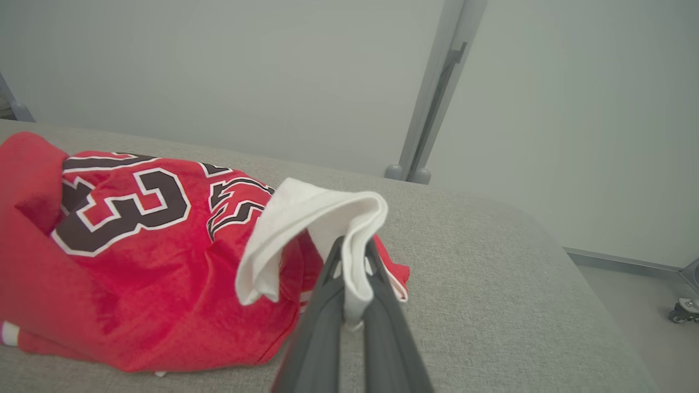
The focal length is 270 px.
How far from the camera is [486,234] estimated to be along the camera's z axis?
0.297 metres

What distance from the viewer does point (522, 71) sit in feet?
1.631

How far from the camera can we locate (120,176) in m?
0.174

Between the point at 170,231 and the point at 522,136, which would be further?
the point at 522,136

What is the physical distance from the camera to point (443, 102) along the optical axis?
547mm

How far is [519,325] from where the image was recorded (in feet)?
0.680

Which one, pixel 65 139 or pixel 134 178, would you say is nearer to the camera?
pixel 134 178

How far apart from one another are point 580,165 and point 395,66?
0.473 m

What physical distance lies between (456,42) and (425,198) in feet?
1.095

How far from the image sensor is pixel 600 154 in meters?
0.571

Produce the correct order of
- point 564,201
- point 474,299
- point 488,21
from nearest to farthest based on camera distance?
point 474,299
point 488,21
point 564,201

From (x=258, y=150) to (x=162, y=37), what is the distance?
0.899 feet

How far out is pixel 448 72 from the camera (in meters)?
0.515

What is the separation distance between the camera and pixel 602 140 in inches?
21.73

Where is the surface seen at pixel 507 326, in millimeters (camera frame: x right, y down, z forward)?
(122, 101, 204)

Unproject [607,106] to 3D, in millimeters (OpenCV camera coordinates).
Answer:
(509, -175, 511)

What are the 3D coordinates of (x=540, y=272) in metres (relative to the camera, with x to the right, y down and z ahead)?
(0.189, 0.077, 0.262)

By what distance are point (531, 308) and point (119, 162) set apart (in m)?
0.335

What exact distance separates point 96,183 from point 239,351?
139 millimetres

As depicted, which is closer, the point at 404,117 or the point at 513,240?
the point at 513,240

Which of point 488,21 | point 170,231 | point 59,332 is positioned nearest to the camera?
point 59,332

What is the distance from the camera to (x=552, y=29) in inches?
17.82

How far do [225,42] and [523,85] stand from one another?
0.571 m
